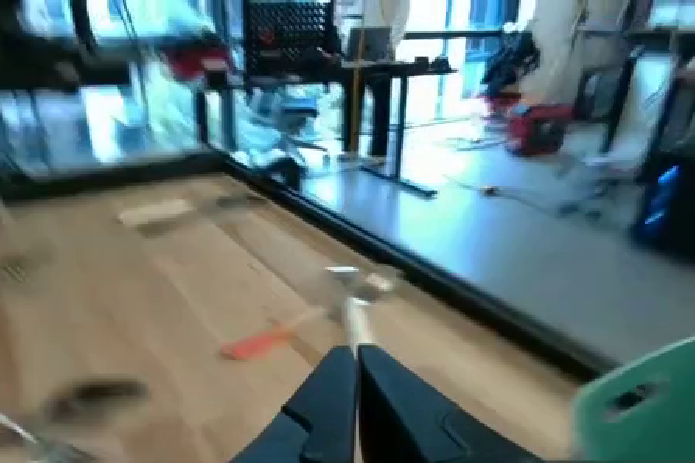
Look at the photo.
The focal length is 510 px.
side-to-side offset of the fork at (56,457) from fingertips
Left by 0.151 m

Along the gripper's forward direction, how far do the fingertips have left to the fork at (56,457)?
Around 0.133 m

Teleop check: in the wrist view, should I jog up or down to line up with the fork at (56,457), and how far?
Down by 0.136 m

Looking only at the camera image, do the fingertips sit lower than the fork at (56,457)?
No

